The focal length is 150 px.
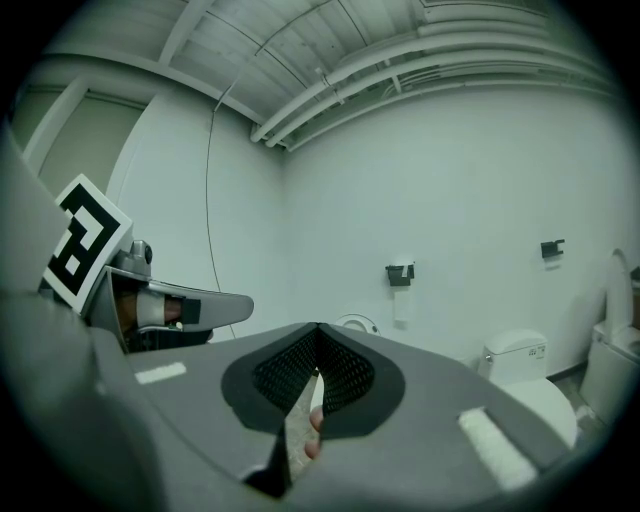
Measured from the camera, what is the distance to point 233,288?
1.079m

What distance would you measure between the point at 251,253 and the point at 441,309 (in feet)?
4.942

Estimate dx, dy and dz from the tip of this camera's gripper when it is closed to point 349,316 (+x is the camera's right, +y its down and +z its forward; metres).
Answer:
(0.185, 0.340, 0.788)

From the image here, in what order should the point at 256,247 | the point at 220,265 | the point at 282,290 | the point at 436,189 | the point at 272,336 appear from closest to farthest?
the point at 272,336 → the point at 436,189 → the point at 220,265 → the point at 256,247 → the point at 282,290

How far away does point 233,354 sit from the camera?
6.0cm

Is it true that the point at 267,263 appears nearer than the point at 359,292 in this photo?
No

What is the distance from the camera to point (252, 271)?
1242mm

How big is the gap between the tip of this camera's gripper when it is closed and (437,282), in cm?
104.8

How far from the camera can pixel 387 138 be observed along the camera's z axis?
39.41 inches

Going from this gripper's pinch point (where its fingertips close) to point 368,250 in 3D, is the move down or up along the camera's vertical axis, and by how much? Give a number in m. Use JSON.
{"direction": "up", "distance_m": 0.075}

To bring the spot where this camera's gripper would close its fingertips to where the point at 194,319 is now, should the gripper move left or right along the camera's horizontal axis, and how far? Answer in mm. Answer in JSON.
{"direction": "left", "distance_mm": 95}

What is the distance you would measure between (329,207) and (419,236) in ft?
2.485

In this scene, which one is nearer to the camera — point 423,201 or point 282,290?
point 423,201

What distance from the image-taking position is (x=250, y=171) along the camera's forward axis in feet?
4.305

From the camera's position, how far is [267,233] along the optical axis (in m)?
1.422

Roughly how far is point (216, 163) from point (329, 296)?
1.509m

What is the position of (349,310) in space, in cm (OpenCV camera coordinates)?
(22.9, 45.9, 116.2)

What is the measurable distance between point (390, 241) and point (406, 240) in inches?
4.34

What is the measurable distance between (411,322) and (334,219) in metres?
0.985

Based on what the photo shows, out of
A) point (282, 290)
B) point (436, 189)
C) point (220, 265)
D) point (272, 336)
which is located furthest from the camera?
point (282, 290)

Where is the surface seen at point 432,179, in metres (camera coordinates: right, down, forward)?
(0.765, -0.508, 0.840)

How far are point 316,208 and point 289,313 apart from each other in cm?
110.0

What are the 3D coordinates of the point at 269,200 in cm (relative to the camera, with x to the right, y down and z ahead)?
(-53.5, -55.2, 148.5)

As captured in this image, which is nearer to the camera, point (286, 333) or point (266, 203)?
point (286, 333)

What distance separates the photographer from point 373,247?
3.524ft

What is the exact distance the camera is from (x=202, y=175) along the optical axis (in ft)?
3.073

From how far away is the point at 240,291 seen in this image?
1.123 meters
